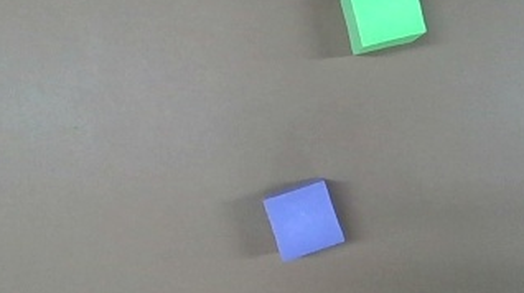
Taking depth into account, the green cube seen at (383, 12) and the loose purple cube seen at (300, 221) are 205 mm apart.
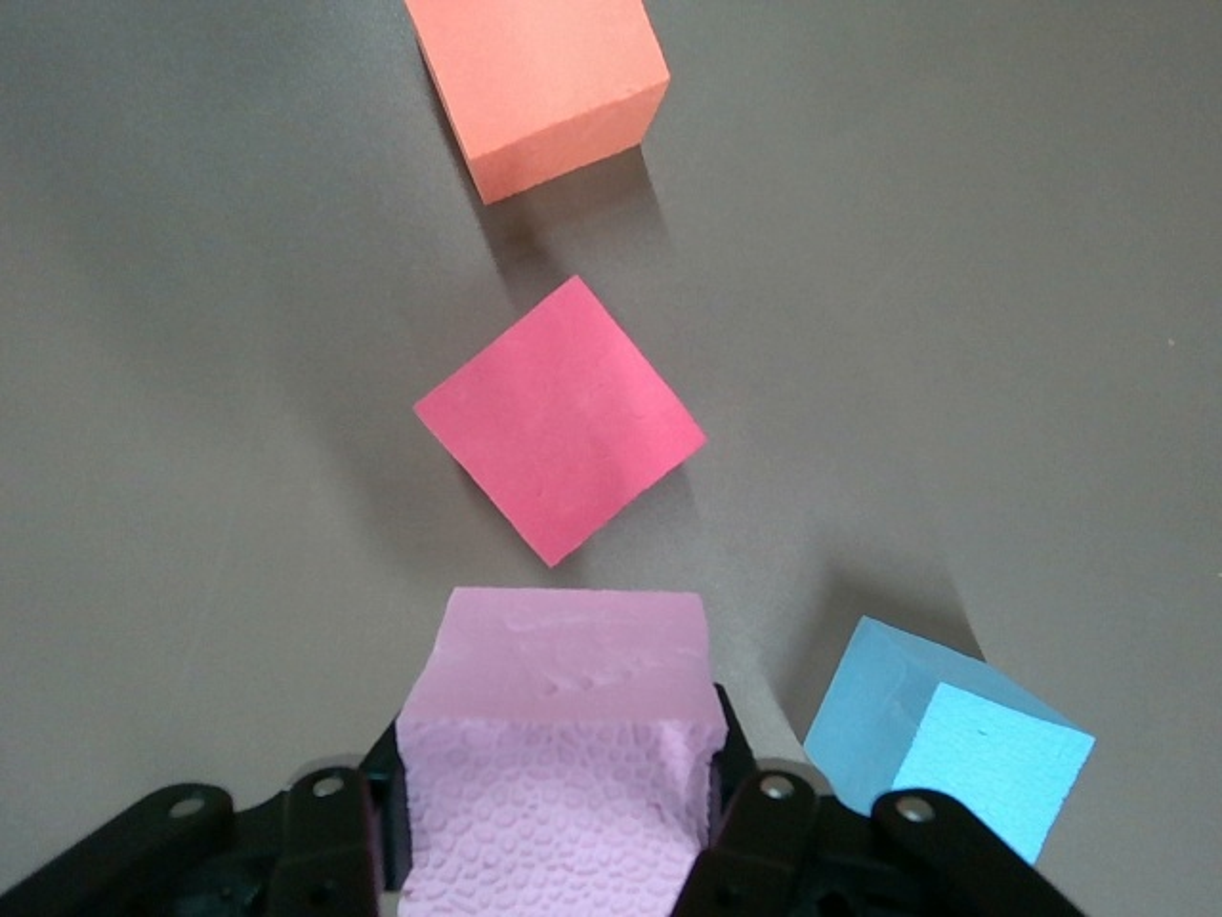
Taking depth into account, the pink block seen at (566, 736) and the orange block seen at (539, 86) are 166 mm apart.
